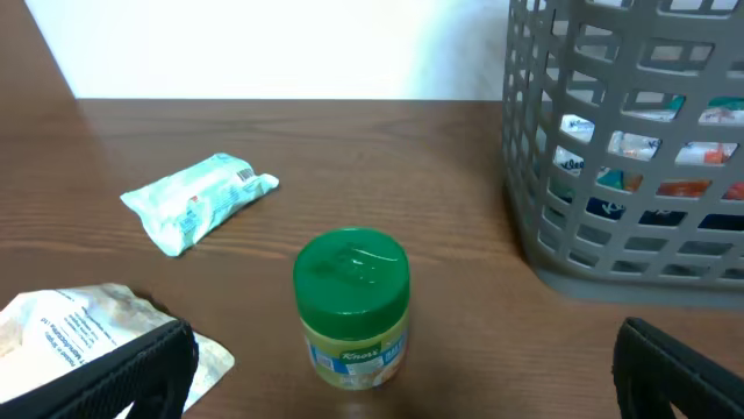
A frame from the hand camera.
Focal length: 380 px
Measure the straight-line distance from the green-lidded jar at column 352, row 290 to the white pouch at column 184, row 204.
[A] 103 millimetres [B] 48 millimetres [C] 219 millimetres
Answer: C
From this photo, how wide is the white pouch at column 184, row 204?
[A] 186 millimetres [B] 60 millimetres [C] 326 millimetres [D] 106 millimetres
Answer: B
How do the white pouch at column 184, row 204 and the green-lidded jar at column 352, row 290 compare, which is closer to the camera?
[A] the green-lidded jar [B] the white pouch
Answer: A
will need to grip the green-lidded jar at column 352, row 290, how wide is it
[A] 30 millimetres [B] 59 millimetres
Answer: B
Okay, and how long is the white pouch at column 184, row 204?
[A] 195 millimetres [B] 109 millimetres
Answer: B
